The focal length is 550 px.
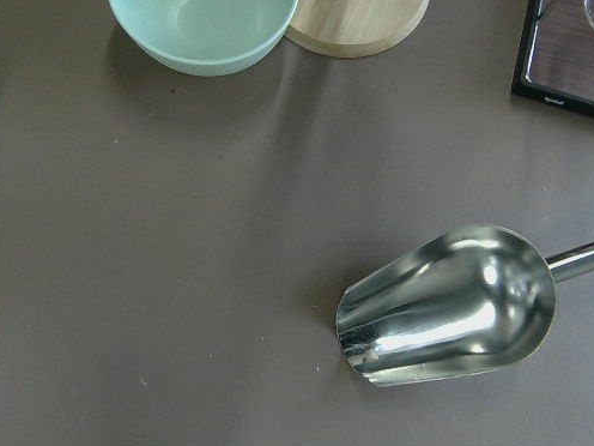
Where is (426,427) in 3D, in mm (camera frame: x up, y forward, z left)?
(-143, 385, -91)

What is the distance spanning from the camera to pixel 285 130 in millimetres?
429

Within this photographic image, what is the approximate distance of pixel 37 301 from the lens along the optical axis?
0.39 metres

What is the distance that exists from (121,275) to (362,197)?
0.603 feet

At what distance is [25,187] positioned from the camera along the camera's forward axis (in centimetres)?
40.7

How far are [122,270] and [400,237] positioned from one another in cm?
20.3

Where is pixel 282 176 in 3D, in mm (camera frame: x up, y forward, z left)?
(35, 420, 11)

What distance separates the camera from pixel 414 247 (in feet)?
1.36

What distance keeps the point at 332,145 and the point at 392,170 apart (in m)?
0.05

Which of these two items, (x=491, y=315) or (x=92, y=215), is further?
(x=92, y=215)

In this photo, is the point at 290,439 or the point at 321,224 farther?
the point at 321,224

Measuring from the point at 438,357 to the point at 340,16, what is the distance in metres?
0.27

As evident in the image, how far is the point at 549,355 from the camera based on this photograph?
401 mm

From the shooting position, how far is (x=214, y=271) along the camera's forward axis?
15.80 inches

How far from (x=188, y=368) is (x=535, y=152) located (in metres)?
0.31

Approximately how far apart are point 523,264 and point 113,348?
28.9cm

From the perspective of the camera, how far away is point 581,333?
40.7cm

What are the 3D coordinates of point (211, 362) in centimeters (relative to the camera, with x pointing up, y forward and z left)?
(-9.6, 38.7, 5.9)

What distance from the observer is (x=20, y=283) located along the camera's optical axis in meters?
0.39

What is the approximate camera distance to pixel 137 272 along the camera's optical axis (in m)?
0.40

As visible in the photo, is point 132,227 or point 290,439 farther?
point 132,227
